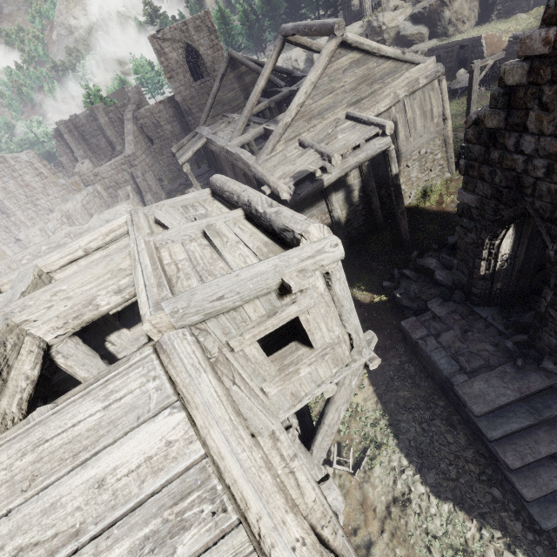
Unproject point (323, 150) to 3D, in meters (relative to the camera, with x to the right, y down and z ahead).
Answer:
(1.61, -4.59, 10.02)

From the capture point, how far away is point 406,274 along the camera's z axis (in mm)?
11500

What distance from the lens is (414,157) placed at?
1363cm

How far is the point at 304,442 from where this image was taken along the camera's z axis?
6867mm

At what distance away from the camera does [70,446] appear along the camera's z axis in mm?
2627

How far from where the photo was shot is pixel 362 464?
8.30m

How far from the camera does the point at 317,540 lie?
7.61 feet

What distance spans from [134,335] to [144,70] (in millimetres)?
95995

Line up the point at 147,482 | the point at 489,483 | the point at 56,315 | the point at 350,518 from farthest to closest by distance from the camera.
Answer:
the point at 350,518
the point at 489,483
the point at 56,315
the point at 147,482

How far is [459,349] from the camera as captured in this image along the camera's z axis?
8.48 metres

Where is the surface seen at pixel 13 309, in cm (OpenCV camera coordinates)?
(-426, 50, 448)

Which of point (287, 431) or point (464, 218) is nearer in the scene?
point (287, 431)

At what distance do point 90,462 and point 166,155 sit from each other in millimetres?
34363

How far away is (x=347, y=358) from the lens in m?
5.22

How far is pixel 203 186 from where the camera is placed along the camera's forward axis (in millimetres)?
20938

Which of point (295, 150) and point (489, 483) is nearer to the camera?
point (489, 483)

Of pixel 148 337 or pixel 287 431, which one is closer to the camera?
pixel 287 431

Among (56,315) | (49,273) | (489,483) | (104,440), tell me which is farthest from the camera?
(489,483)

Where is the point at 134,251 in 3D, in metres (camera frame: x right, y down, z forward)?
(-2.35, -0.43, 4.54)

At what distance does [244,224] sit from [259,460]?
12.1ft

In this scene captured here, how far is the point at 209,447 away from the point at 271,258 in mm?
2139

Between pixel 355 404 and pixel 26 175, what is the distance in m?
34.9

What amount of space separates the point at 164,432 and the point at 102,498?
689mm
